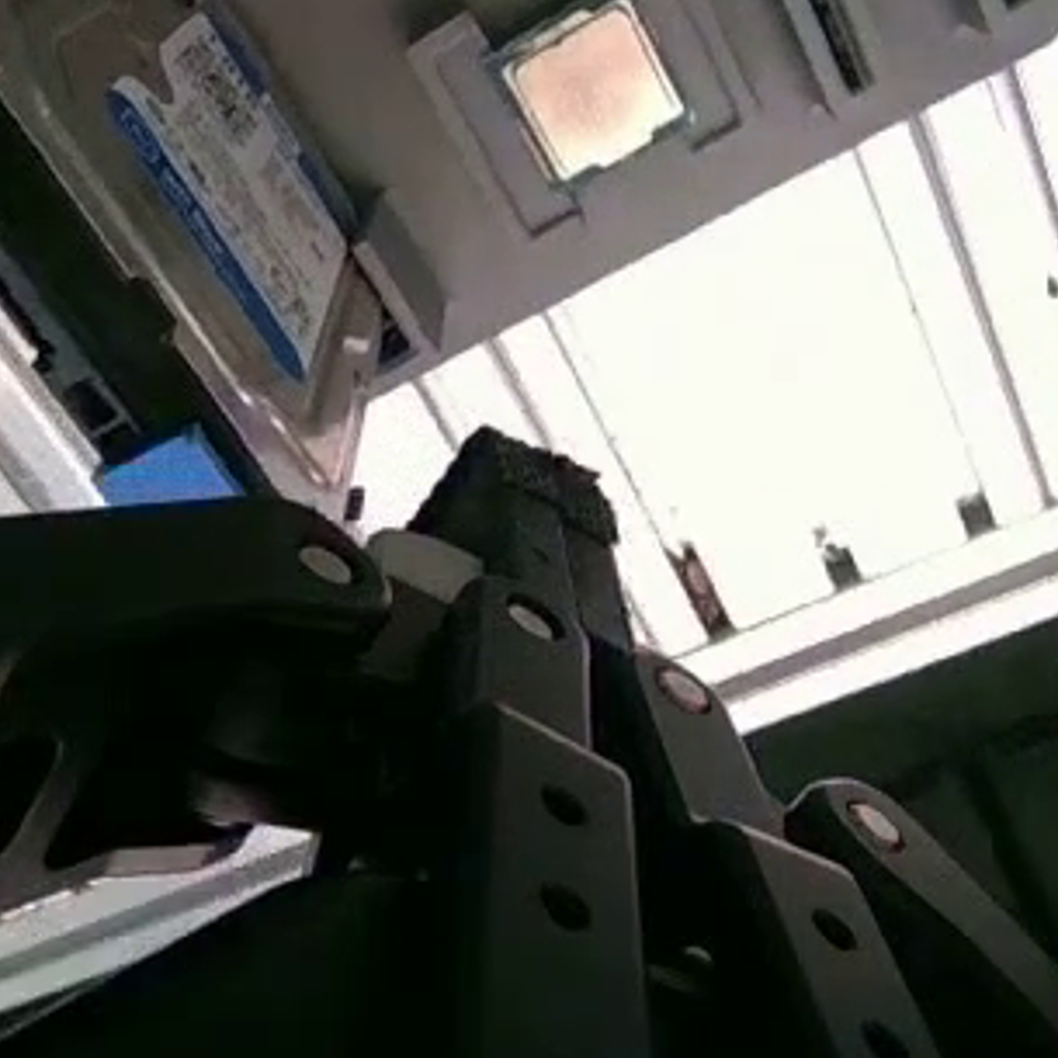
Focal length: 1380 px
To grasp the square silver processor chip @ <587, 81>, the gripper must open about 1.3 inches.
